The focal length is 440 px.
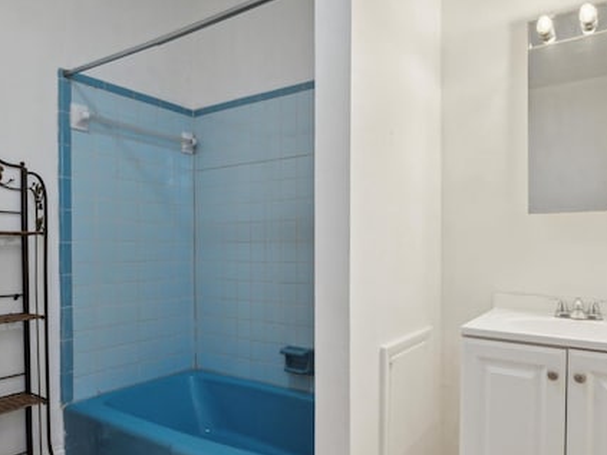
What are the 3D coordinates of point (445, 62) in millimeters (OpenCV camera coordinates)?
(646, -742, 1928)

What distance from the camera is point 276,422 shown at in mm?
2385

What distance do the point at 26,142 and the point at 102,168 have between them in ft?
1.20

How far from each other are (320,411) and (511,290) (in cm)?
94

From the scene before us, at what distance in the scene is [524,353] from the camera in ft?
4.11

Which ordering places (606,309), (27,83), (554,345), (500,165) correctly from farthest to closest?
(27,83)
(500,165)
(606,309)
(554,345)

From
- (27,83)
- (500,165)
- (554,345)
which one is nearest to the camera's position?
(554,345)

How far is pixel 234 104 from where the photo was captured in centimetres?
276

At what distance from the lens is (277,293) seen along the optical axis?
252 cm

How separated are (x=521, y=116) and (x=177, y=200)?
2055mm

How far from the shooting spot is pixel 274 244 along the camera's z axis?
2.54 meters

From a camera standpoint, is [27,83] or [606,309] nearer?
[606,309]

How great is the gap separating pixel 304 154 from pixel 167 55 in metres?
1.16

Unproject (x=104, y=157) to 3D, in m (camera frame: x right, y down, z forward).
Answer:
(-1.06, -0.37, 2.56)

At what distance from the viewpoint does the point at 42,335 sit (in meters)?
2.27

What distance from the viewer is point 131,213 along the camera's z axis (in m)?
2.66

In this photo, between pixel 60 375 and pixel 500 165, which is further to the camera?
pixel 60 375

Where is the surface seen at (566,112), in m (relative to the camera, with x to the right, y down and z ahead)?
(1.07, -0.47, 1.67)

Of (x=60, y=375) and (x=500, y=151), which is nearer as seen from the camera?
(x=500, y=151)

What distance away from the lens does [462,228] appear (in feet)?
6.08

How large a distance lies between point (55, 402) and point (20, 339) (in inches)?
14.3

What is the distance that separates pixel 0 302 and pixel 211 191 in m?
1.19

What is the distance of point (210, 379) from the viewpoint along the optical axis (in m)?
2.70
